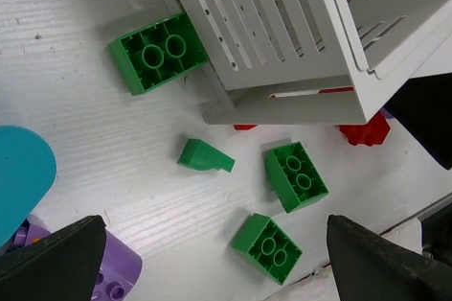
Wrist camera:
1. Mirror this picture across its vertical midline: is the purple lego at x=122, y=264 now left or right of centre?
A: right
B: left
A
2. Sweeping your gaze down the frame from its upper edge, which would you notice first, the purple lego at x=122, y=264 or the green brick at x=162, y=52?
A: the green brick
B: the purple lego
A
